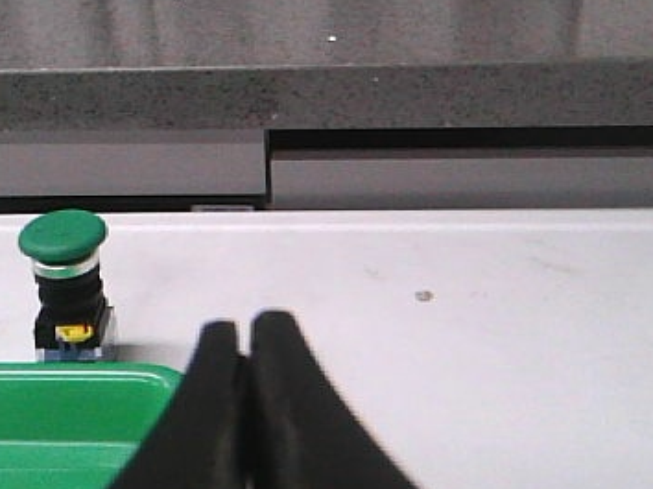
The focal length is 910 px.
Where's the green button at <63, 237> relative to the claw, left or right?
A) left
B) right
A) left

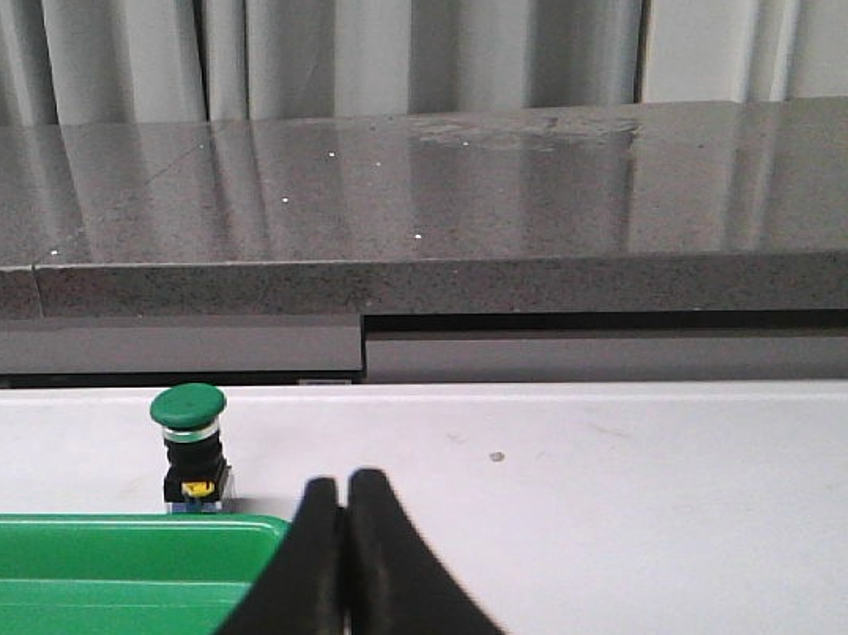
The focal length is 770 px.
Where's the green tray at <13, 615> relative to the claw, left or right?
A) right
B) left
B) left

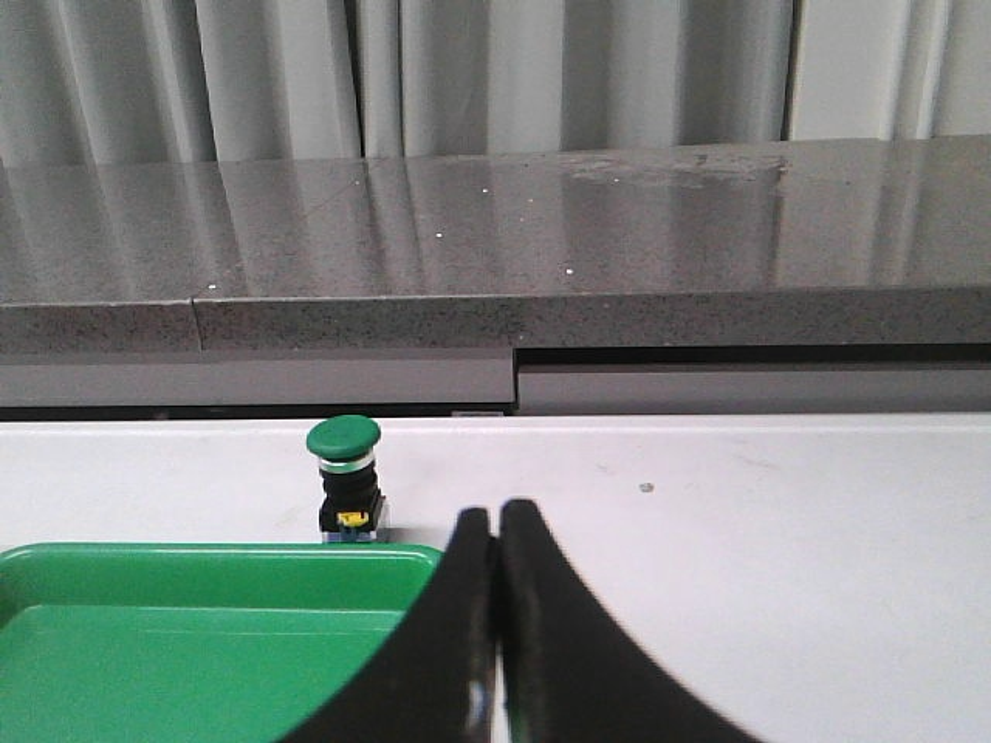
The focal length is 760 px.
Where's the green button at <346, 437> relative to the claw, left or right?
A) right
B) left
B) left

